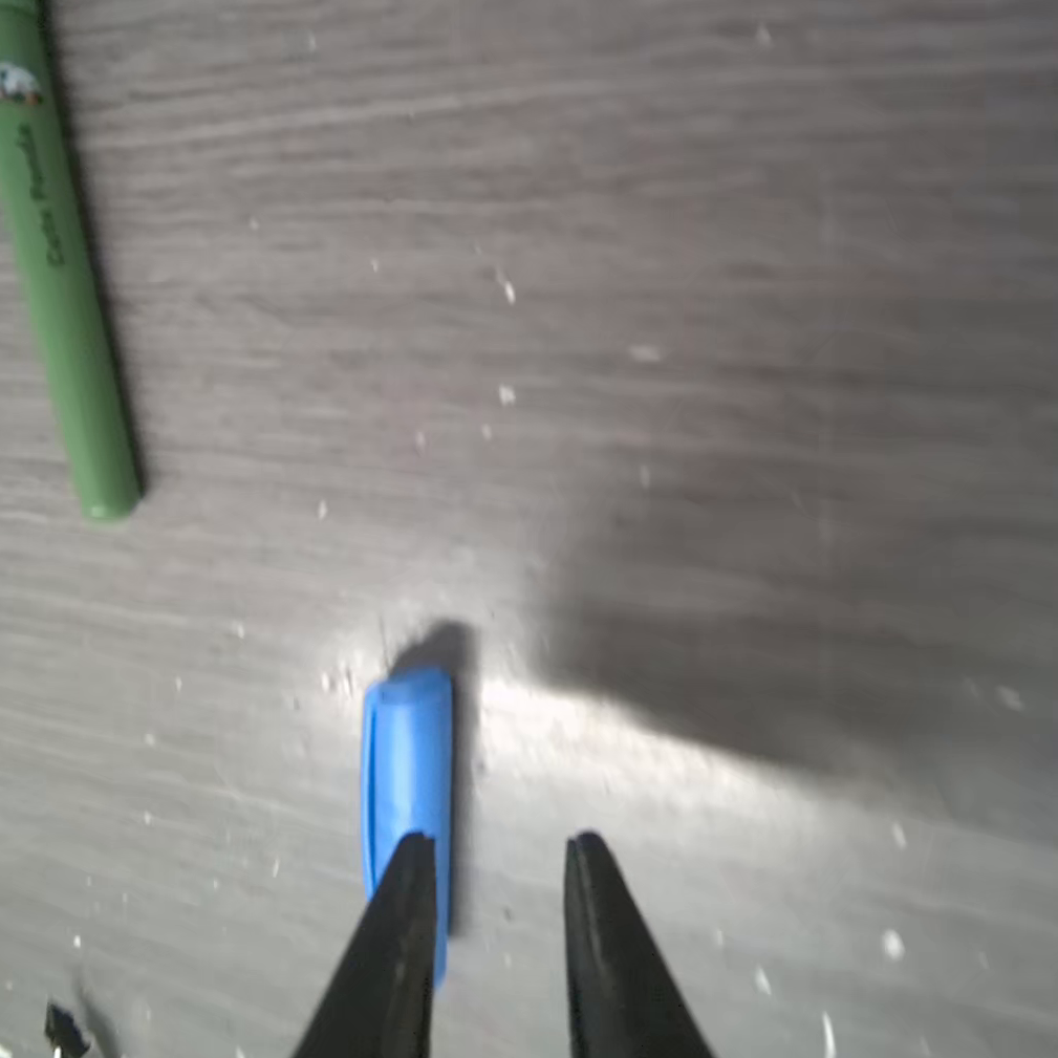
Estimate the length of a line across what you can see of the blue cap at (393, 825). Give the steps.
Actual size ≈ 1.6 cm
Edges: (361, 825), (452, 827)
Size in the image = √((452 - 361)² + (827 - 825)²) = 91 px
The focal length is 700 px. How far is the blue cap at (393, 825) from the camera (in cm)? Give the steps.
Distance from the camera = focal length × actual size / size in the image = 700 × 1.6 / 91 = 12.3 cm
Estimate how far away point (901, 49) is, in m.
0.08
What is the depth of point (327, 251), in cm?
11.2
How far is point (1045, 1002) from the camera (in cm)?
10.0
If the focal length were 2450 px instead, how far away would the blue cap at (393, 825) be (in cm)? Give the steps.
Distance from the camera = focal length × actual size / size in the image = 2450 × 1.6 / 91 = 43.1 cm
